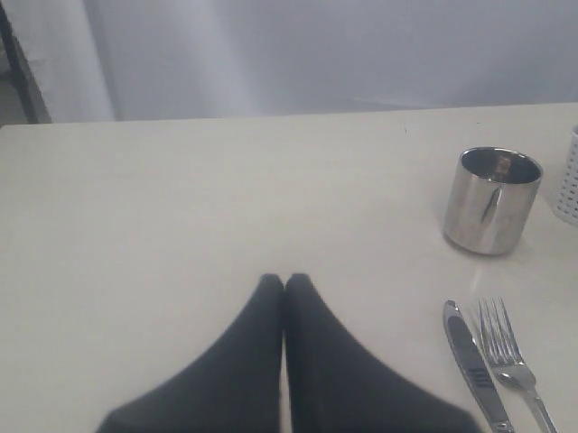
cup pixel = x=493, y=200
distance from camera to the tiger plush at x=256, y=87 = tiger plush not visible
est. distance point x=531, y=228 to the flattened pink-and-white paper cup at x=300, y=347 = flattened pink-and-white paper cup not found
